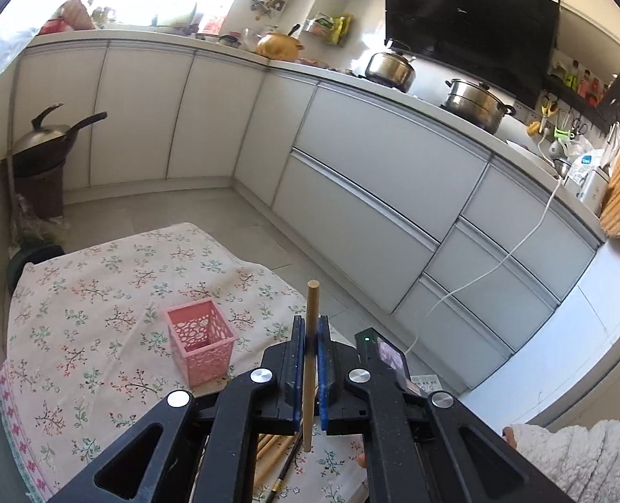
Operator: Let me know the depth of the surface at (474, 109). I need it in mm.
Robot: about 750 millimetres
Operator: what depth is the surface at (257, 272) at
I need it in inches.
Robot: about 22.8 inches
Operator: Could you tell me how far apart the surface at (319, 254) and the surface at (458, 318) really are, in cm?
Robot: about 61.7 centimetres
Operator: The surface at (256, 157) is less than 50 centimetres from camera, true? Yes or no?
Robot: no
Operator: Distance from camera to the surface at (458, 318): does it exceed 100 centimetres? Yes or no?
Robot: no
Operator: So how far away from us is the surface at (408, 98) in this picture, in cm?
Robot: about 69.8 centimetres
